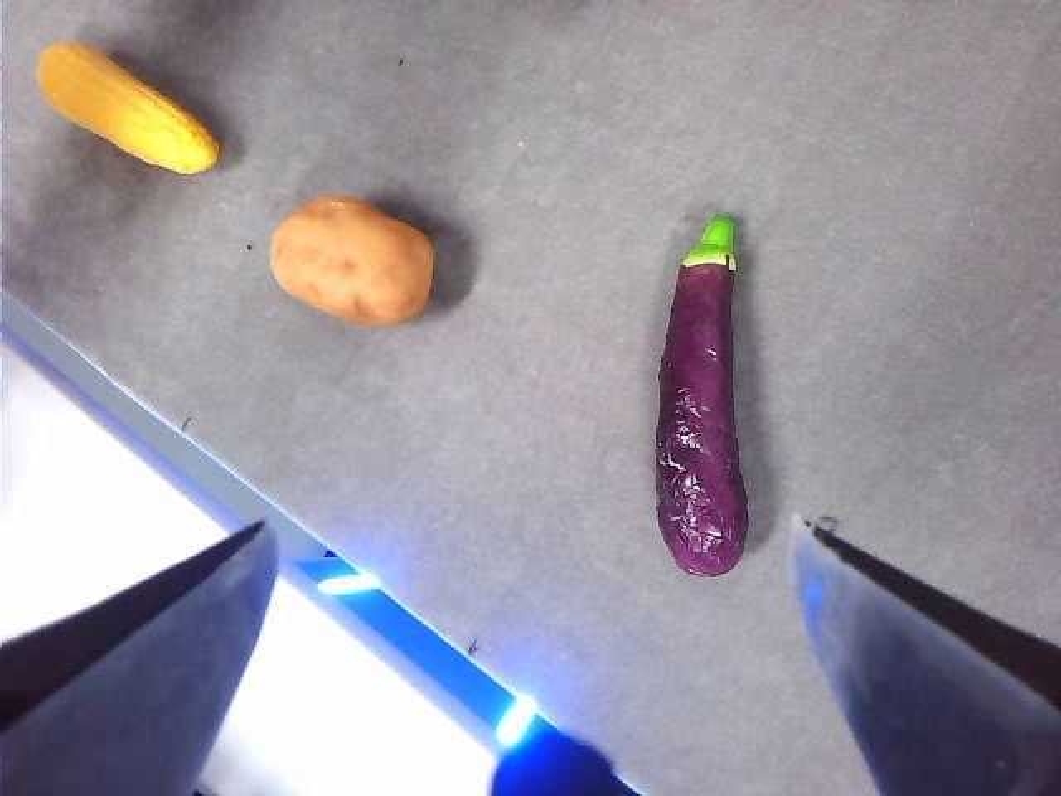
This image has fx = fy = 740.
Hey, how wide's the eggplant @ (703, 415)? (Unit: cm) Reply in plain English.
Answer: Side to side, the width of the eggplant @ (703, 415) is about 3.4 centimeters.
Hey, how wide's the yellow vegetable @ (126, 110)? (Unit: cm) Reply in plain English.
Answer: Side to side, the width of the yellow vegetable @ (126, 110) is about 4.2 centimeters.
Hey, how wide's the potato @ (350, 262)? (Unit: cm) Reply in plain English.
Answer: Side to side, the width of the potato @ (350, 262) is about 5.9 centimeters.
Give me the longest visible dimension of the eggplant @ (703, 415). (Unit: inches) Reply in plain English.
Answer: The estimated length of the eggplant @ (703, 415) is 6.1 inches.
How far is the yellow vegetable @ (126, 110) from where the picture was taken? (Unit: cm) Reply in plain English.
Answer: The range from the camera to the yellow vegetable @ (126, 110) is 43.2 centimeters.
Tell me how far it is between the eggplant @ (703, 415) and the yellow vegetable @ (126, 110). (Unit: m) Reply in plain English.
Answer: The actual distance between the eggplant @ (703, 415) and the yellow vegetable @ (126, 110) is close to 0.370 meters.
